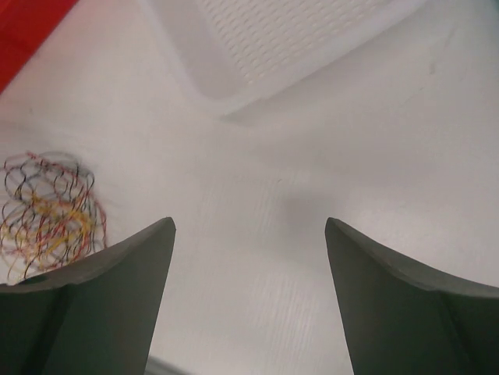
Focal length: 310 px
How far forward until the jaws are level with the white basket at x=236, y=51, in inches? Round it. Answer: 11in from the fingertips.
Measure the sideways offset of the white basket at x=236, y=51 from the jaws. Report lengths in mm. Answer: Should be 18mm to the left.
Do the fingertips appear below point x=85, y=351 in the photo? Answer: No.
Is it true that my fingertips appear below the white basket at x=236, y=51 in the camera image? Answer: Yes.
